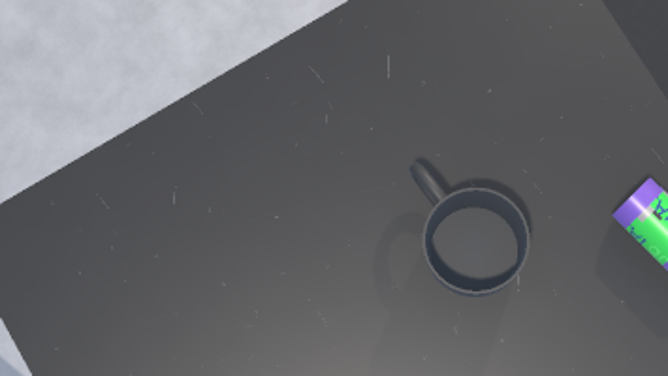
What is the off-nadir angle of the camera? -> about 11 deg
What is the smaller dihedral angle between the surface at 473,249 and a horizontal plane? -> about 0 deg
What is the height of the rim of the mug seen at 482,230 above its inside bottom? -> about 0.06m
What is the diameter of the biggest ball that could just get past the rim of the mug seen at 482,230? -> about 0.08m
